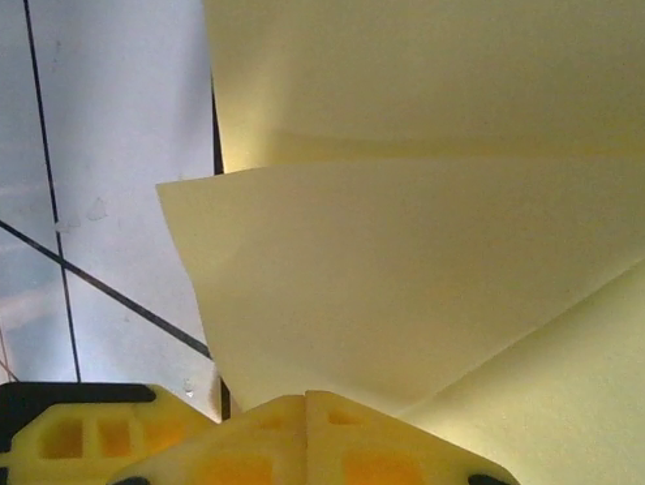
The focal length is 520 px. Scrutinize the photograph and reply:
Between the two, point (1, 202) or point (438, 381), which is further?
point (1, 202)

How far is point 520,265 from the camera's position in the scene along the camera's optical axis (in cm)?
8.1

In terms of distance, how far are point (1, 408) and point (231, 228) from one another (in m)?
0.070

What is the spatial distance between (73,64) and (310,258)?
10.7cm

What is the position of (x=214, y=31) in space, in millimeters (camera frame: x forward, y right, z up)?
(113, -24, 47)

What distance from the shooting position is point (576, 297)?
7.8cm

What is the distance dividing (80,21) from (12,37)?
0.054 metres

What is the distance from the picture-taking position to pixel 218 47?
113 millimetres

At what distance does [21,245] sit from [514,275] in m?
0.223

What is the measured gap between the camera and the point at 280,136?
108 mm

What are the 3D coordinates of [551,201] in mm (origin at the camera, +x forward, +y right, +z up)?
(76, 33, 6)

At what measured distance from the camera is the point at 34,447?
0.113 m

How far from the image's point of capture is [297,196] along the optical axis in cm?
10.8

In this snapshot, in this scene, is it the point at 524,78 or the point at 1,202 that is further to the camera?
the point at 1,202

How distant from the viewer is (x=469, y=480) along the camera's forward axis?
0.063m

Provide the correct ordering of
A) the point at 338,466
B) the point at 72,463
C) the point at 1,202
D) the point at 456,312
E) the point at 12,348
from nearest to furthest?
the point at 338,466
the point at 456,312
the point at 72,463
the point at 1,202
the point at 12,348

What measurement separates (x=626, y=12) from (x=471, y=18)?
0.020 m

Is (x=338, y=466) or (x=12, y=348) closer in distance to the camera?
(x=338, y=466)

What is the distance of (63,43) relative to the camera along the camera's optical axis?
157 mm

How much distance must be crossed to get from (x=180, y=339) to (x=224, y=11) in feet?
0.313

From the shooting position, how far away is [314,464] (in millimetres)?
67

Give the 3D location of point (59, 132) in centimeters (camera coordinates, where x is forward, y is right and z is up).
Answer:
(17.5, -9.3, 3.9)

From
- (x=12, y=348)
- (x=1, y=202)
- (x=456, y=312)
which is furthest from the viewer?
(x=12, y=348)
